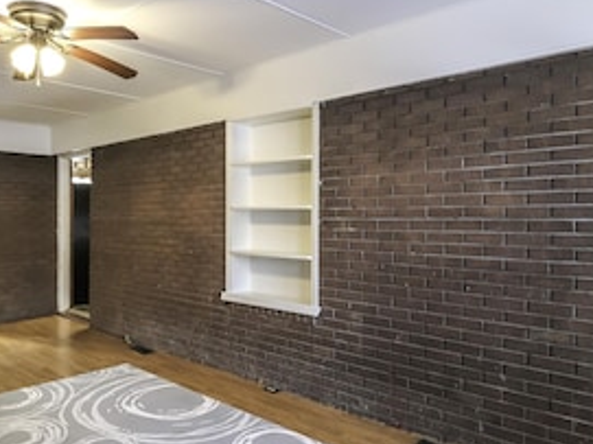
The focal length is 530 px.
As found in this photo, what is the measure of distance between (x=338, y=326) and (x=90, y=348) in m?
2.64

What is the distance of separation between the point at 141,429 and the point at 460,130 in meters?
2.49

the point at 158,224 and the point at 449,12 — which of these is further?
the point at 158,224

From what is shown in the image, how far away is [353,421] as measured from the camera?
10.8 ft

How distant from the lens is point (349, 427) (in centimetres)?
318

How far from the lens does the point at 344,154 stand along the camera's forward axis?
11.8 ft

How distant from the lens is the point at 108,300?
557 centimetres

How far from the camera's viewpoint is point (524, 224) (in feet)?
9.19

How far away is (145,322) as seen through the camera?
5.07 metres

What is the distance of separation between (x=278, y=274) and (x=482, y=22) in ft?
7.49

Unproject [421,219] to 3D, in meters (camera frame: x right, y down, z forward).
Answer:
(0.72, 0.00, 3.20)

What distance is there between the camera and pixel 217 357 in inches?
171

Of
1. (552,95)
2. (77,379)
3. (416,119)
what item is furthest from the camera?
(77,379)

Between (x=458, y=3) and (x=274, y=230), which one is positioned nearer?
(x=458, y=3)

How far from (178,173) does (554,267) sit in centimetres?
324

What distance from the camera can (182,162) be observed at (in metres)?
4.78

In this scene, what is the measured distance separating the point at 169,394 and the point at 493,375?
2132 mm

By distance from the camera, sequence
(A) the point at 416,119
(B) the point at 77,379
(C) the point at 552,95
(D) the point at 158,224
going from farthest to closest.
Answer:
(D) the point at 158,224
(B) the point at 77,379
(A) the point at 416,119
(C) the point at 552,95

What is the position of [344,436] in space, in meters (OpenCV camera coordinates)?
(0.28, 1.27, 3.04)

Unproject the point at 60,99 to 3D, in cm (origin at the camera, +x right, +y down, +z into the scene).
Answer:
(-229, -116, 512)

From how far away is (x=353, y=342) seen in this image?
3.48 meters

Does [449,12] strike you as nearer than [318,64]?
Yes

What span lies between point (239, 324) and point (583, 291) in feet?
8.09
